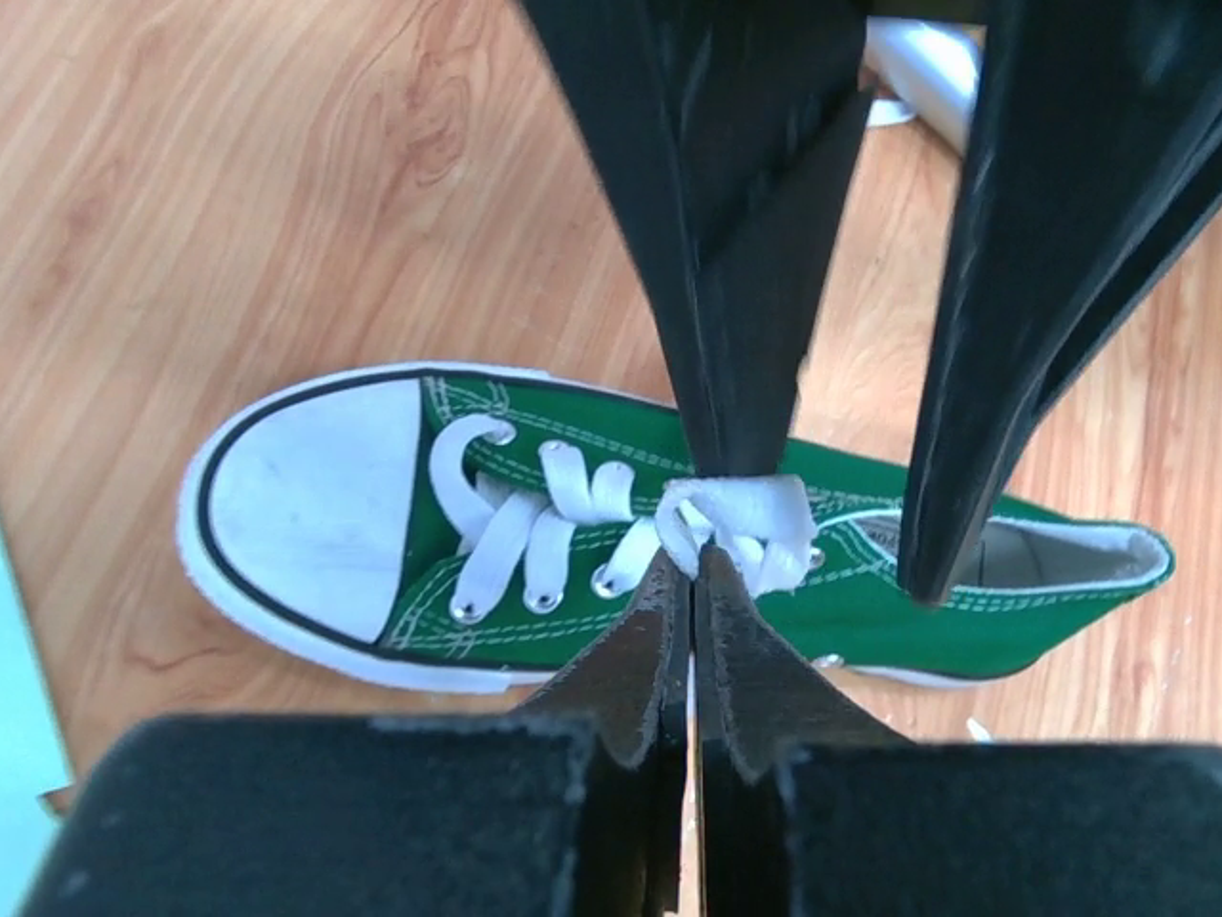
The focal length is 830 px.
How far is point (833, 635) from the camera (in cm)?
22.5
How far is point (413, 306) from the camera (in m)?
0.27
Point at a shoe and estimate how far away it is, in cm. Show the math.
Position in the image: (409, 543)
Opposite edges: (178, 513), (1173, 563)
Apparent size = √((1173 − 178)² + (563 − 513)²) = 996 px
Physical size ≈ 25.7 cm
Distance from the camera = focal length × physical size ÷ apparent size = 830 × 25.7 ÷ 996 = 21.4 cm
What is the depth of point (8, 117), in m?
0.25
